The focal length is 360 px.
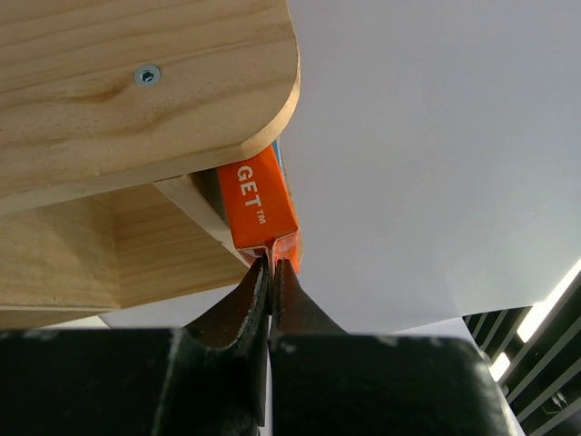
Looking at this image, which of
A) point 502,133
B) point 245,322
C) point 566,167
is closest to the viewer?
point 245,322

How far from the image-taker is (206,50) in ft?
0.44

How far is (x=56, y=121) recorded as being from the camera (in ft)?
0.43

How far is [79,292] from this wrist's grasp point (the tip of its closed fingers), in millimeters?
353

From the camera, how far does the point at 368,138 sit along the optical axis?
56.7cm

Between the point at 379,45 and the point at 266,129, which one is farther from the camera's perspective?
the point at 379,45

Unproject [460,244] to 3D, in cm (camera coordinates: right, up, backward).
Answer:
(38.8, -5.1, -80.1)

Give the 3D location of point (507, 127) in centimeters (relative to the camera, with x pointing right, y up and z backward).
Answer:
(35.9, 15.5, -57.9)

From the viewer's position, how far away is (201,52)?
0.441 ft

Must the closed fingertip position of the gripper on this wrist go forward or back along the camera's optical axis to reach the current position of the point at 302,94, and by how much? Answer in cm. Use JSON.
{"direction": "forward", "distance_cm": 35.1}

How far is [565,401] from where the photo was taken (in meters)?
2.37

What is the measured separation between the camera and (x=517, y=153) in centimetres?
62.4

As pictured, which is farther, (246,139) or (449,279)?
(449,279)

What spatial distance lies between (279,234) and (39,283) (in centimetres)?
32.4

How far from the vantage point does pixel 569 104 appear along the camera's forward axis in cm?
55.8

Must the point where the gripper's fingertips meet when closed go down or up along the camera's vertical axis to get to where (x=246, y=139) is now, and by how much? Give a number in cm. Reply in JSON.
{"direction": "up", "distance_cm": 4.6}

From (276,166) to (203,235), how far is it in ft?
1.29

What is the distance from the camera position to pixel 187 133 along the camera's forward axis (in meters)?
0.13

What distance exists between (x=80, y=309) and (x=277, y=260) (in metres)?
0.37

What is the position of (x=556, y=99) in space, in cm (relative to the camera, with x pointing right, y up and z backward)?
(41.5, 19.0, -54.8)

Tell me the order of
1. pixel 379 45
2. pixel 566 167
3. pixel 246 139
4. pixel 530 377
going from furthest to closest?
pixel 530 377, pixel 566 167, pixel 379 45, pixel 246 139

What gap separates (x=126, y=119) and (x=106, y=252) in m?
0.41

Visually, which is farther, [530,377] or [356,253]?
[530,377]

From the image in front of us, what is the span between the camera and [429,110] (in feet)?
1.77

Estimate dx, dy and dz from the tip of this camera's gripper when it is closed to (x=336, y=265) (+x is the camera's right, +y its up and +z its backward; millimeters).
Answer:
(112, -81, -654)

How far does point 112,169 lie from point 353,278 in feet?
2.52

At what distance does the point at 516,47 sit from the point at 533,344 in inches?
110.17
